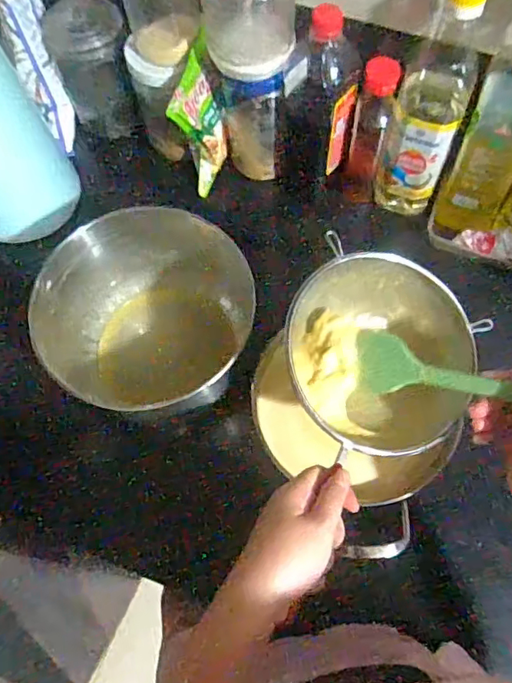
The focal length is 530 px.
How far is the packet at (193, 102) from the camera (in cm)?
66.5
